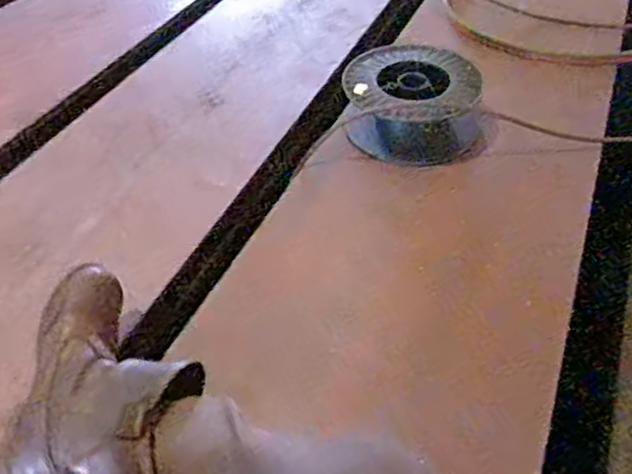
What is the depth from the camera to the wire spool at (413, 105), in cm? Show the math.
Opposite edges: (342, 89), (482, 89)
True size parallel to the image plane ≈ 25.9 cm
Apparent size = 482 - 342 = 140 px
Focal length ≈ 650 px
Depth = focal length · true size / apparent size = 650 · 25.9 / 140 = 120.2 cm
